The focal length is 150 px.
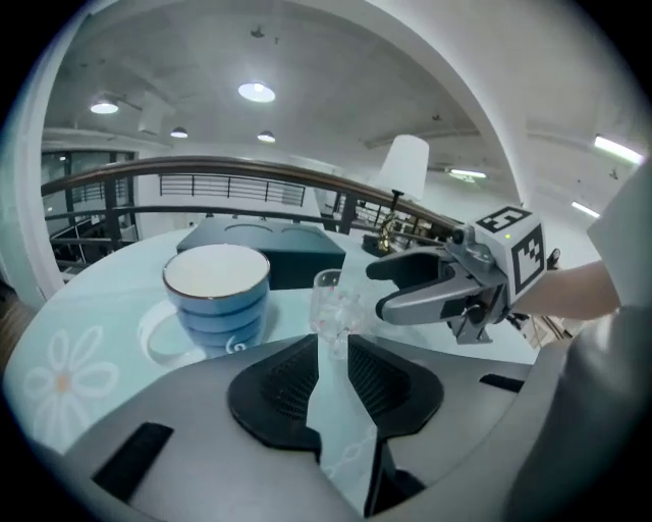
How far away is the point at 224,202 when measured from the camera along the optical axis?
486.2 centimetres

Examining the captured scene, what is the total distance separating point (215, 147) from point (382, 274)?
647.1 cm

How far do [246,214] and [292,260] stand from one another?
0.595 m

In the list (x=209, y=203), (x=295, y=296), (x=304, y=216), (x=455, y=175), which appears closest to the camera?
(x=295, y=296)

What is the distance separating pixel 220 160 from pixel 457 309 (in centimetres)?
83.1

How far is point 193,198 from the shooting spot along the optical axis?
4.316 meters

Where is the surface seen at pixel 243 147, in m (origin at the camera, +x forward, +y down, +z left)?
(4.135, -3.836, 2.930)

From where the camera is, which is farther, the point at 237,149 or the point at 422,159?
the point at 237,149

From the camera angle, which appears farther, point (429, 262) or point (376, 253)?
point (376, 253)

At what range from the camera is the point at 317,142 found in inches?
183.53

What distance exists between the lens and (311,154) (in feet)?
16.641

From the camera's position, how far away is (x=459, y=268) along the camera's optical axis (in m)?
0.133

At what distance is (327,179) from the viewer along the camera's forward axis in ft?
2.294

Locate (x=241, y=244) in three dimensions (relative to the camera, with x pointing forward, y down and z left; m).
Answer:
(0.183, -0.021, 0.114)

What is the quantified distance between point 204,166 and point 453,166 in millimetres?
6662

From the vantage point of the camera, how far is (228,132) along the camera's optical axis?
348.4 cm

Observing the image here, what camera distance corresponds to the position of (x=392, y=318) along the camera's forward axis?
12.4 centimetres
